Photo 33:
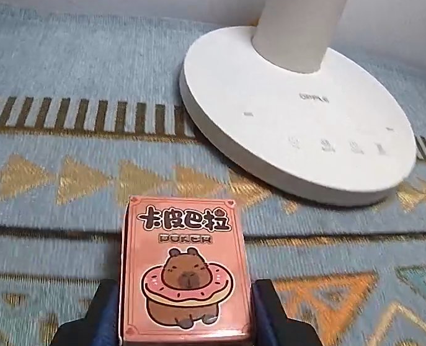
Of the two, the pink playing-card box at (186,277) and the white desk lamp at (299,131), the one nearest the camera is the pink playing-card box.
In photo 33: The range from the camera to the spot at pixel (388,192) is 189mm.
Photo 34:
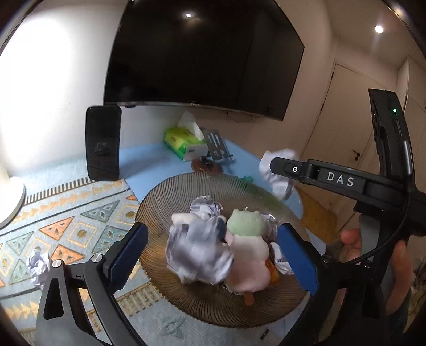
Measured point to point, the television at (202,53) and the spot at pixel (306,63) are 1088mm apart.
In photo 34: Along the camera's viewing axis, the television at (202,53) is 316mm out.
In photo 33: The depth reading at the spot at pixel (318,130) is 198mm.
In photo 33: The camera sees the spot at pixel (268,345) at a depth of 89mm.
